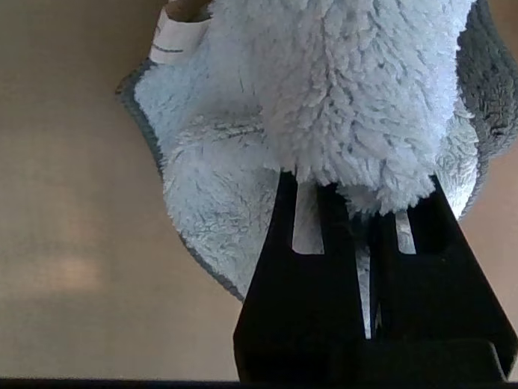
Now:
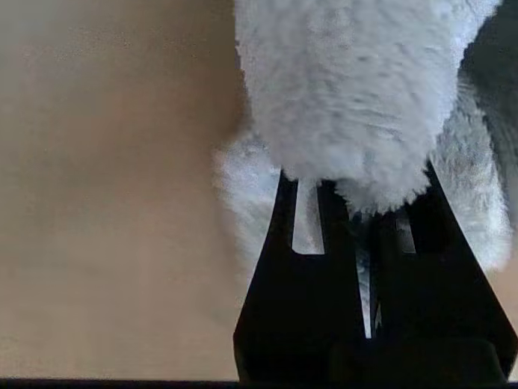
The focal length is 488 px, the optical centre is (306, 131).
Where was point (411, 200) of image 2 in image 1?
on the gripper
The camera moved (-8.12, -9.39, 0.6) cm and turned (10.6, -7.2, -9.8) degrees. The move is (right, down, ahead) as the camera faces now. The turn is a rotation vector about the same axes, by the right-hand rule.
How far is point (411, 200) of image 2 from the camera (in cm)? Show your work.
Match in image 1: it moves with the camera, so can't triangulate
Depth ~ 9.7 cm
